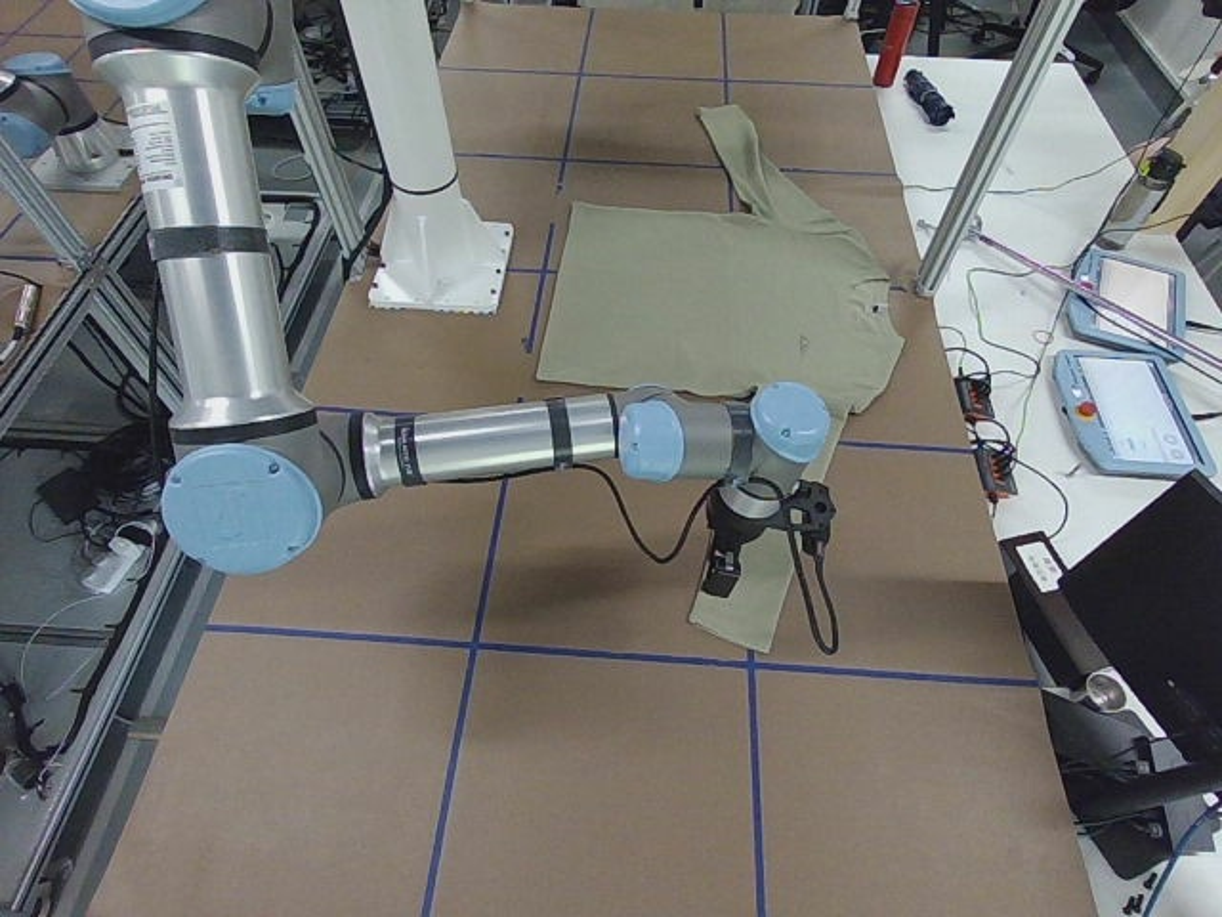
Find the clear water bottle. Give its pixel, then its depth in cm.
(1152, 180), 155.1 cm
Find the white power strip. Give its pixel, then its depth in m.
(105, 575), 1.841 m
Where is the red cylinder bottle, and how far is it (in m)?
(898, 31), 1.979 m
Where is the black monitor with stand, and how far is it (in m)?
(1125, 648), 0.926 m
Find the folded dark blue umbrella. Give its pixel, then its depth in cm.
(936, 107), 197.0 cm
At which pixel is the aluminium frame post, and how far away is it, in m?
(927, 272), 1.381 m
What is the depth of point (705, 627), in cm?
103.3
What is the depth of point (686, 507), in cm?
115.4
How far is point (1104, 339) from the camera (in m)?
1.49
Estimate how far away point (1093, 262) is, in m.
1.62
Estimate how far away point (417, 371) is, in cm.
132.2
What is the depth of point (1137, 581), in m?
0.88
